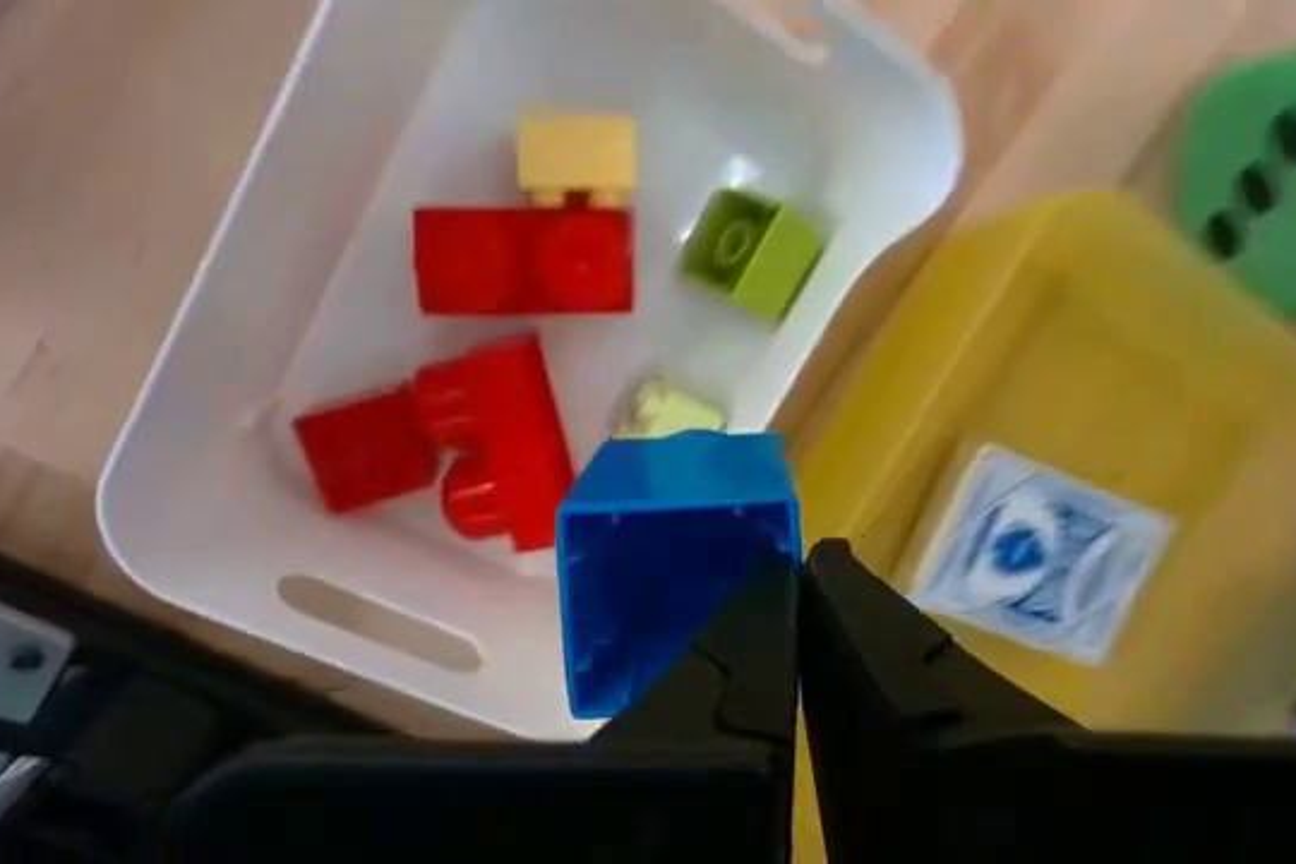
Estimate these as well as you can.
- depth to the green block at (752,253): 23.0 centimeters.
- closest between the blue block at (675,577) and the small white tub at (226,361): The blue block.
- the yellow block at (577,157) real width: 2.1 centimeters.
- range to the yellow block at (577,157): 21.1 centimeters.
